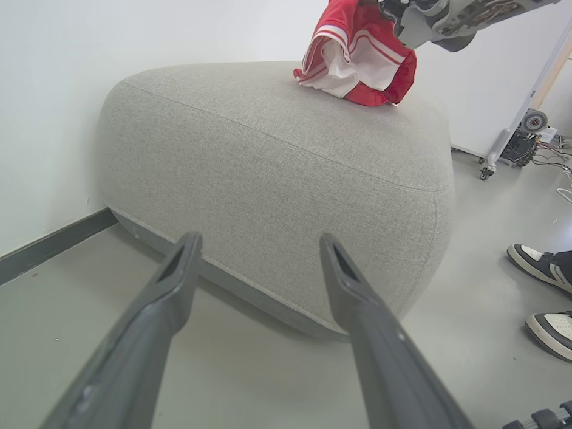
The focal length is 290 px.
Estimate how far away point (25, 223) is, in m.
0.473
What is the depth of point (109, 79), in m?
0.491
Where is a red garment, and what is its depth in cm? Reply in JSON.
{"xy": [357, 62], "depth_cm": 42.8}
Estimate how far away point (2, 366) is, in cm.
36.9
